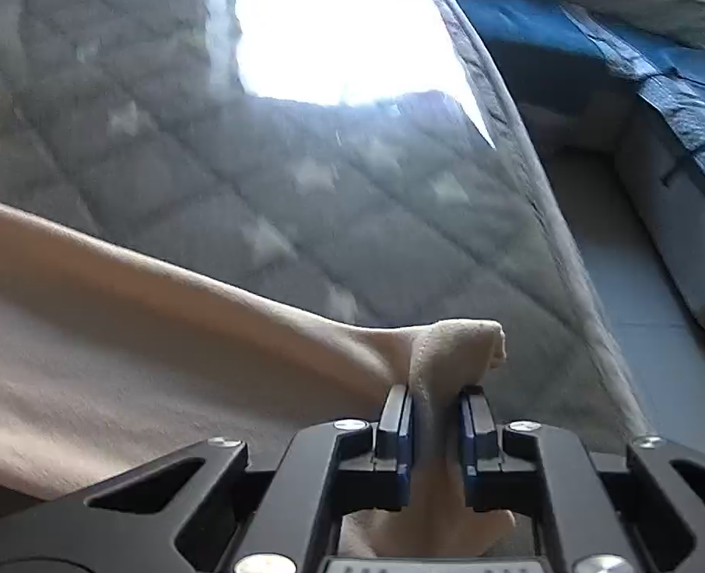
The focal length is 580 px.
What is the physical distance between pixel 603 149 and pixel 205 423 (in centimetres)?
169.2

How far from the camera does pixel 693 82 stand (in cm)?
136.2

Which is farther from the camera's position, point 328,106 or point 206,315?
point 328,106

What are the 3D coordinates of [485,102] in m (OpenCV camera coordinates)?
(0.080, -0.113, 0.335)

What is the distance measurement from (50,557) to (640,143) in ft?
5.336

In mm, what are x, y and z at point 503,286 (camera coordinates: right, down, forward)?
(60, 0, 224)

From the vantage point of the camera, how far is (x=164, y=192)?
0.234 metres

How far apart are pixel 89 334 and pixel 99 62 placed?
8.95 inches

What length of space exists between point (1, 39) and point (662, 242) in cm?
143.0

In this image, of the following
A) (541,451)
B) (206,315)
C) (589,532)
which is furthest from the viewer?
(206,315)

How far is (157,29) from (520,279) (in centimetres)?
29.2

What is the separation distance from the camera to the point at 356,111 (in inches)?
11.89

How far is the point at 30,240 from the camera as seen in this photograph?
15.8 centimetres

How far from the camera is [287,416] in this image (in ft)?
0.488

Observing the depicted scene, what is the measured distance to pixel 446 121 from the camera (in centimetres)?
31.1

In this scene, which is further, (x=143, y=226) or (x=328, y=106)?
(x=328, y=106)

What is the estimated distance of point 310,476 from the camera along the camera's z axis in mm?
80

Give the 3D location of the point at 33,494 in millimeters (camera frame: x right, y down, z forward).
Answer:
(-84, 53, 125)

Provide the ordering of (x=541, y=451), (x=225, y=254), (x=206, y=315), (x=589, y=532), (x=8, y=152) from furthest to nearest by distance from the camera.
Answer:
(x=8, y=152) → (x=225, y=254) → (x=206, y=315) → (x=541, y=451) → (x=589, y=532)

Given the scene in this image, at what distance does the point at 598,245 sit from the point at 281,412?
1.388 metres

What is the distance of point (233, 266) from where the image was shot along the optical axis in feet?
0.694

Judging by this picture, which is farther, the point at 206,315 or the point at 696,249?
the point at 696,249

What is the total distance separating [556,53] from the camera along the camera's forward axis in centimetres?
138.5
